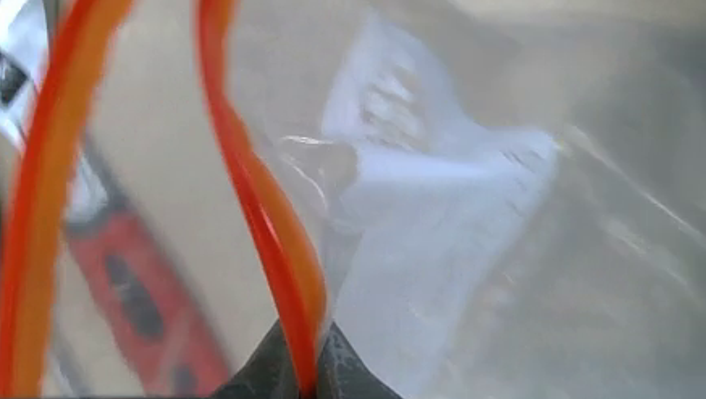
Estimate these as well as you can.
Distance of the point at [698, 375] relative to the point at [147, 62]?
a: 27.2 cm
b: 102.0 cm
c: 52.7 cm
a
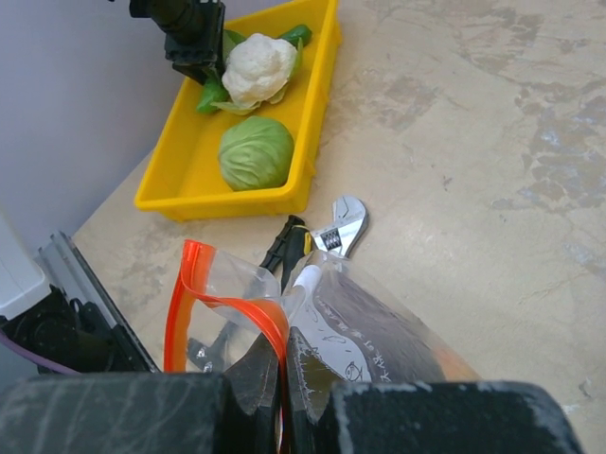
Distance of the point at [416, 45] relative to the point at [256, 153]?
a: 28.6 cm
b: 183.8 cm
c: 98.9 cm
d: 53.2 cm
a
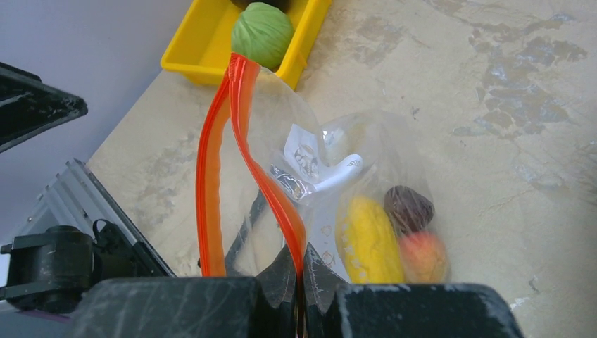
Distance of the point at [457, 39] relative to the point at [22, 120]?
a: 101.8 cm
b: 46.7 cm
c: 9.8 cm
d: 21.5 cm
b
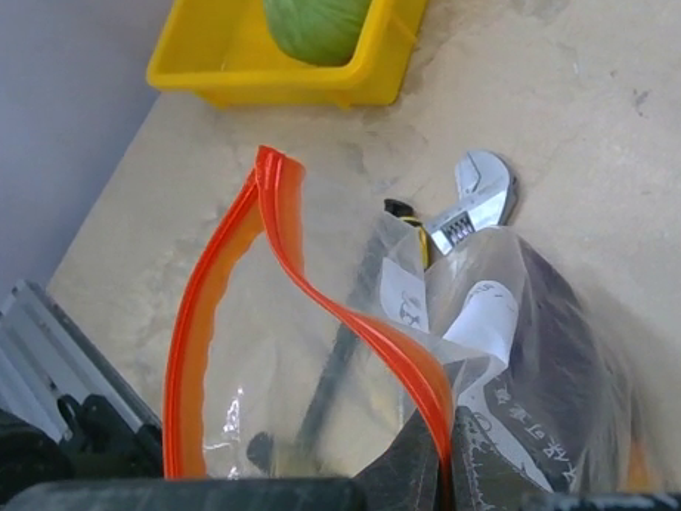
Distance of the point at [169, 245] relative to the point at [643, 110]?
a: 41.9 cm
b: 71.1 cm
a
